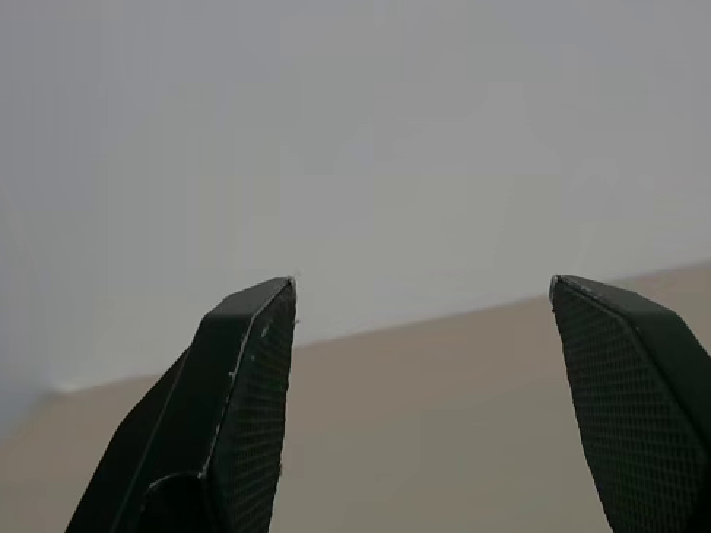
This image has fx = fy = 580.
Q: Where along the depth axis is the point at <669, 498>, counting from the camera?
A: About 0.065 metres.
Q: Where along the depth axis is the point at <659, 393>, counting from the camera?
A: About 0.066 metres.
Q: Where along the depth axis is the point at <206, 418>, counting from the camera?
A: About 0.063 metres.
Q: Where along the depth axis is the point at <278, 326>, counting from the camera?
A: About 0.087 metres.
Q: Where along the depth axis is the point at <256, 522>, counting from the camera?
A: About 0.073 metres.
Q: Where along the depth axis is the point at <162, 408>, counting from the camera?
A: About 0.066 metres.
